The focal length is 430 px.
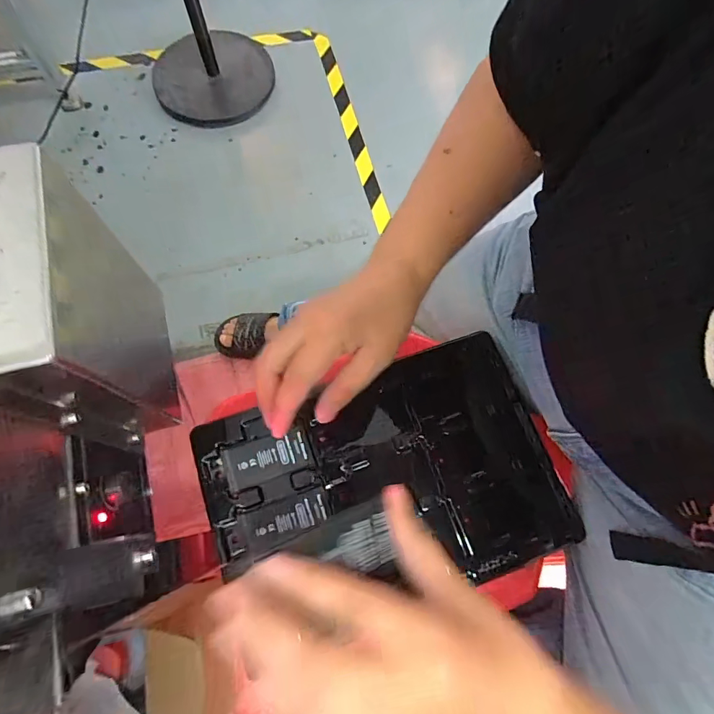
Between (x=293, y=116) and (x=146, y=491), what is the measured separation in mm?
1207

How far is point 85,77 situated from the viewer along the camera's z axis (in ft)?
3.928

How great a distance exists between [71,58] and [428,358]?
5.654 ft

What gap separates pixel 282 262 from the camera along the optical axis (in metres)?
1.080

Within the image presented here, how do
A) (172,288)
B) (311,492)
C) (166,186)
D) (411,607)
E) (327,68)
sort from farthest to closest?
1. (327,68)
2. (166,186)
3. (172,288)
4. (311,492)
5. (411,607)

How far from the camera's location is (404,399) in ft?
1.494

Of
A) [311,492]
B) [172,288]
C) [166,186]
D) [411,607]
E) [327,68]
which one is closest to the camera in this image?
[411,607]

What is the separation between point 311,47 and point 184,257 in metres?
0.766

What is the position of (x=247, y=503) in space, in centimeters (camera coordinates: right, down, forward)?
(-10.5, 13.9, 40.9)

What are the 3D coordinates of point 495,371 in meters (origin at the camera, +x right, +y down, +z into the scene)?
(0.149, 0.015, 0.464)

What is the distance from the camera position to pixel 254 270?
1068 mm

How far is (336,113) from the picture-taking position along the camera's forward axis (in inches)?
49.27

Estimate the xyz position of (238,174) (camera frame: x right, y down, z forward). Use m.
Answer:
(-0.336, -0.518, 1.218)

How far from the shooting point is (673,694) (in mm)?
339

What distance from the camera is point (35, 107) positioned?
1.245 m

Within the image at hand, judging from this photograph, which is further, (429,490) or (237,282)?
(237,282)

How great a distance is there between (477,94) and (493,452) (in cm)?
31.9

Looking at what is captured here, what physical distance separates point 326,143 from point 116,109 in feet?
1.907

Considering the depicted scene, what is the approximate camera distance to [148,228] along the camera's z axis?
3.618 feet

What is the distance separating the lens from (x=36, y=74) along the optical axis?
1100mm

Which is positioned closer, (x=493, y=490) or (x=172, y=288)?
(x=493, y=490)

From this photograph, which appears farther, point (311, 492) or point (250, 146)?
point (250, 146)

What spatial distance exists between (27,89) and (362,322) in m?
1.433
